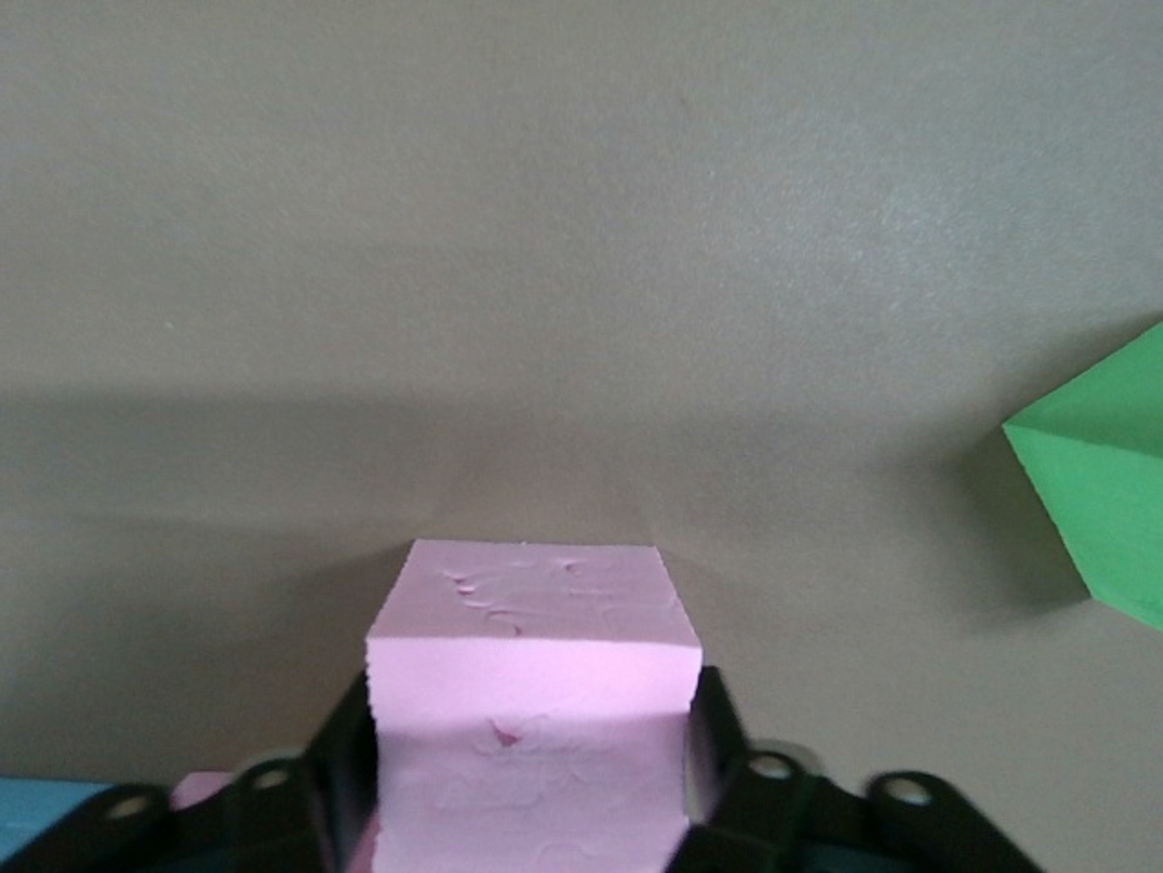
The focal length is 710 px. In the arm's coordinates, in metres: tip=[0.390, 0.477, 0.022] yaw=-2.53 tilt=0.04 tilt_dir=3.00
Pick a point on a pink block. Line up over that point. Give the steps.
Pink block: pixel (531, 628)
Where the gripper would land: (539, 695)
Offset right in the image ≈ 0.000 m
Offset up in the image ≈ 0.029 m
Image right, in the arm's axes = (cos(yaw), sin(yaw)) = (cos(-2.53), sin(-2.53)) = (-0.819, -0.574)
Image up, in the arm's axes = (-sin(yaw), cos(yaw)) = (0.574, -0.819)
Move = offset right * image right + offset up * image up = 0.000 * (-0.819, -0.574) + 0.029 * (0.574, -0.819) = (0.017, -0.024) m
Target = tip + move = (0.390, 0.477) + (0.017, -0.024) = (0.407, 0.453) m
Length of the move = sqrt(0.017^2 + (-0.024)^2) = 0.029 m
Lined up already (within 0.02 m)? 0.029 >= 0.02, so no
